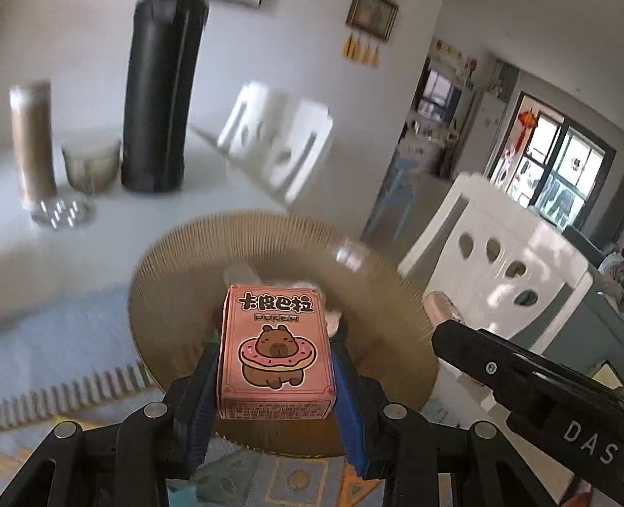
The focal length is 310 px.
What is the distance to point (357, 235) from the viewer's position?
6.184 ft

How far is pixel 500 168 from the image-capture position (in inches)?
175.10

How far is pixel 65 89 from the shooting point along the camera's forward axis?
20.75 inches

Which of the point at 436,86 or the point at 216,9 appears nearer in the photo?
the point at 216,9

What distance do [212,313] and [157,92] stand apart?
31.6 cm

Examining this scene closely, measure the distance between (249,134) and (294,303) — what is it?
74.0cm

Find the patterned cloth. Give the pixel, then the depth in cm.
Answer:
[297,485], 18.8 cm

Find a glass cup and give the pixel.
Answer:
[92,166]

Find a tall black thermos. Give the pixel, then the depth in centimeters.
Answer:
(163, 85), 35.2 centimeters

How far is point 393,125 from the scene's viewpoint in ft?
4.795

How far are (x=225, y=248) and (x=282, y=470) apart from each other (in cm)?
22.6

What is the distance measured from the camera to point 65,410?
16.4cm

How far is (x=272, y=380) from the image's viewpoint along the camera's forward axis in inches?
3.86

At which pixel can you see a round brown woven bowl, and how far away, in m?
[176, 288], 0.261 m

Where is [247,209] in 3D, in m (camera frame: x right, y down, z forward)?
(-0.106, -0.074, 0.506)

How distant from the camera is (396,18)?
1043mm

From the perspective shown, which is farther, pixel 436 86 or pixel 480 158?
pixel 480 158

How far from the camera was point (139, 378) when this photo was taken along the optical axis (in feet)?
0.714

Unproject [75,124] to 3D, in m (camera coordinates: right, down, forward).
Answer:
(-0.618, -0.366, 0.607)

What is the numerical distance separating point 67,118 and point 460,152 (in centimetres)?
511.8

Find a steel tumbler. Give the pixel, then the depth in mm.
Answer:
[32,136], 289 mm

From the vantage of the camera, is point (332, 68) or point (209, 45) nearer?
point (209, 45)
